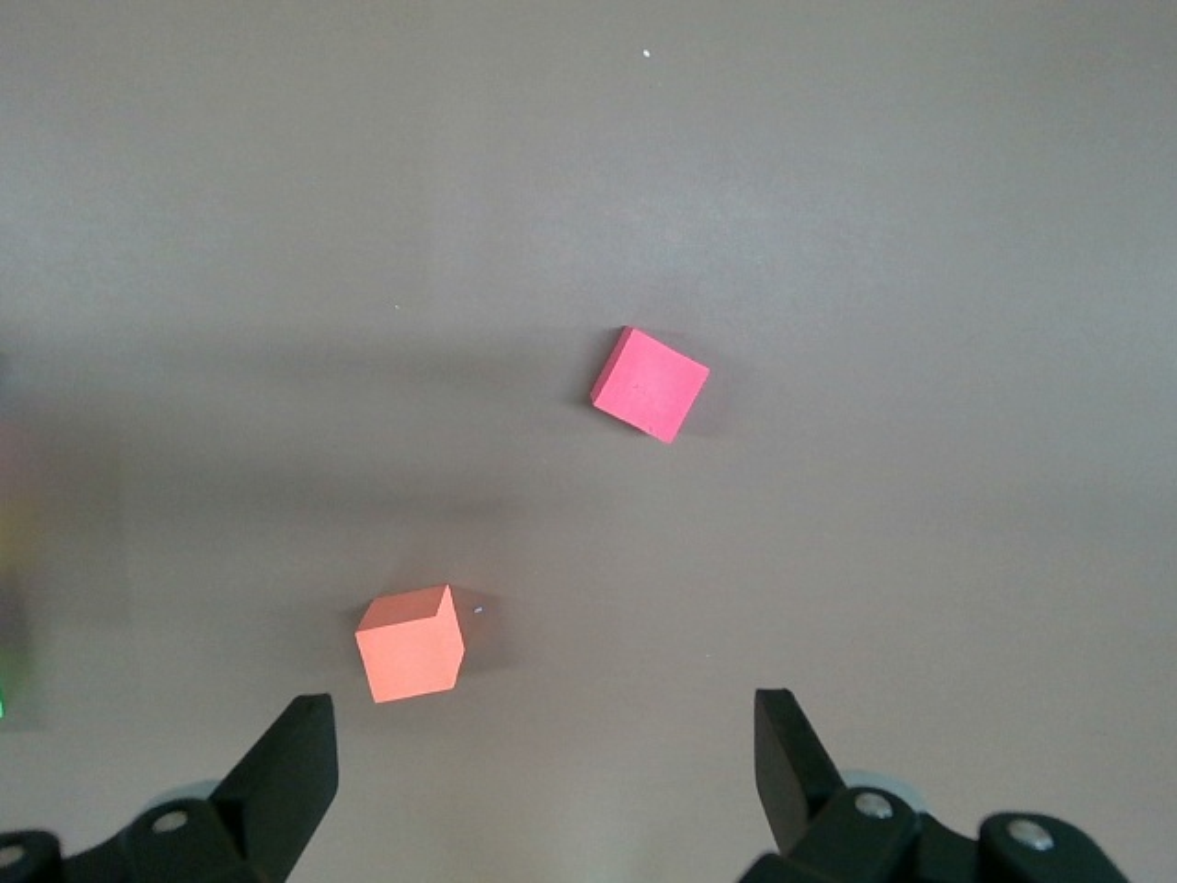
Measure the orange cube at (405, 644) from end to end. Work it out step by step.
Physical size ~ 8.3 cm
Edge pixels: (360, 653), (464, 633)
Size in the image = sqrt((464 - 360)**2 + (653 - 633)**2) = 106 px
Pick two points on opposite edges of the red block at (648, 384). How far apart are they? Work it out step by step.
Physical size ~ 6.0 cm
Edge pixels: (629, 423), (668, 346)
Size in the image = sqrt((668 - 629)**2 + (423 - 346)**2) = 86 px
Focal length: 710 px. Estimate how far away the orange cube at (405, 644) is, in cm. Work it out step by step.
Depth = focal length * physical size / size in the image = 710 * 8.3 / 106 = 55.6 cm
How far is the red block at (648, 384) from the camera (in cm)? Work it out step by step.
Depth = focal length * physical size / size in the image = 710 * 6.0 / 86 = 49.5 cm
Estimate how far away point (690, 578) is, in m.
0.584
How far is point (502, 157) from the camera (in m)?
0.513
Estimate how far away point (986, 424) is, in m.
0.567
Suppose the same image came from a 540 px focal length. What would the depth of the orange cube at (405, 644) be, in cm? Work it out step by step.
Depth = focal length * physical size / size in the image = 540 * 8.3 / 106 = 42.3 cm
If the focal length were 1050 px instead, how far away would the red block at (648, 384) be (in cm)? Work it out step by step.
Depth = focal length * physical size / size in the image = 1050 * 6.0 / 86 = 73.3 cm
